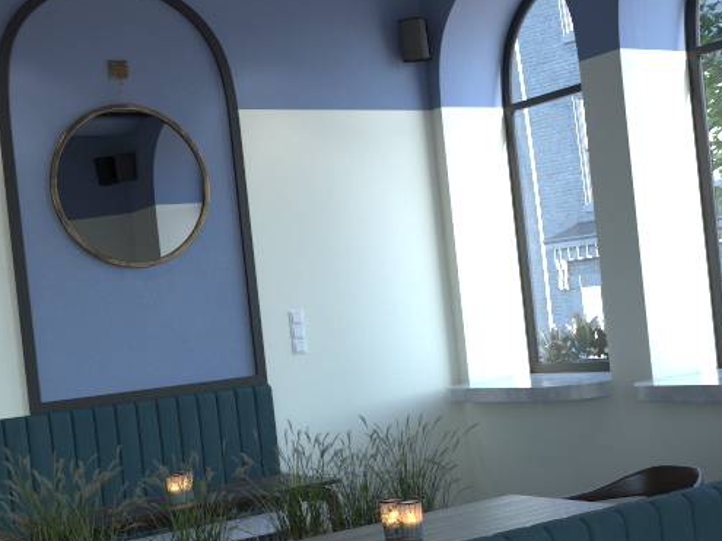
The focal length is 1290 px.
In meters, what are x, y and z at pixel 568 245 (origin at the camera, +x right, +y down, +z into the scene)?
(1.24, -0.15, 7.70)

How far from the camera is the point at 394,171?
780 centimetres

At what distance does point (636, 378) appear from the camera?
257 inches

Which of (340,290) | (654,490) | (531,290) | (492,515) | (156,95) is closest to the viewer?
(492,515)

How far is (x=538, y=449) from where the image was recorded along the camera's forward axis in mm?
7273

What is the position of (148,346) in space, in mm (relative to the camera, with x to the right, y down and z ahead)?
(-1111, 402, 6927)

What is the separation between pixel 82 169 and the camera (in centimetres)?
682

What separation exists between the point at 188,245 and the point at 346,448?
1.48 metres

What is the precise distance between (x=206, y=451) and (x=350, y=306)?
4.04ft

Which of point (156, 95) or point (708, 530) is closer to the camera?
point (708, 530)

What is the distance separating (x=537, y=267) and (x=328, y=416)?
1.63 metres

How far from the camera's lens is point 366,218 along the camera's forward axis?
7674 millimetres

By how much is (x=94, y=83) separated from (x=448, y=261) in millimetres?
2343

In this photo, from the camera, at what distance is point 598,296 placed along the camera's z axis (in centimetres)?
749

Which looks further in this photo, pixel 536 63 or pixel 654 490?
pixel 536 63

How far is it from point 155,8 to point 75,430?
2.29m

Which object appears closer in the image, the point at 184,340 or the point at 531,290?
the point at 184,340

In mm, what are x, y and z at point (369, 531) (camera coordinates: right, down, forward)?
(29, 867, 4276)

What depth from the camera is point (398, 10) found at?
7.91 metres

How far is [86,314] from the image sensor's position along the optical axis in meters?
6.78

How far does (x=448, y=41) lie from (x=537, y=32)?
1.77 feet

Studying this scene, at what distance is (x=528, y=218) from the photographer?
8.01 meters

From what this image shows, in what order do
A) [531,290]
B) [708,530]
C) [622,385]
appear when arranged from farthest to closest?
[531,290] > [622,385] > [708,530]
